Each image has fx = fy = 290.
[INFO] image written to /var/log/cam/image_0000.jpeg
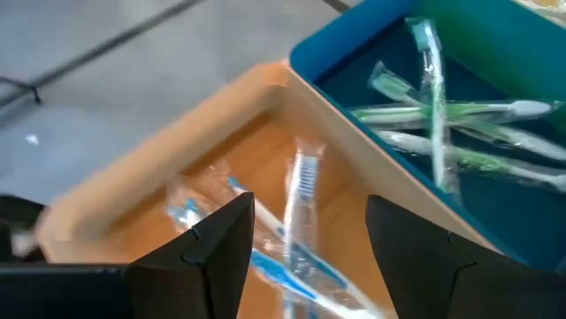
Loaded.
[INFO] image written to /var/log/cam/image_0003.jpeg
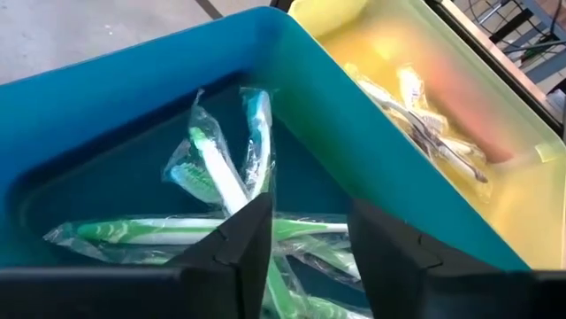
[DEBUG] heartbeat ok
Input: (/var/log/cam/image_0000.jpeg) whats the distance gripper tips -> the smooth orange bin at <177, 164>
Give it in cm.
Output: 15.3 cm
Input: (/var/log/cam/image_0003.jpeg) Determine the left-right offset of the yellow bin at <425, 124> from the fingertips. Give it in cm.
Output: right by 11.9 cm
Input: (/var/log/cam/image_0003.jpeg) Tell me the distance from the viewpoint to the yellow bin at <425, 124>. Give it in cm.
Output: 26.4 cm
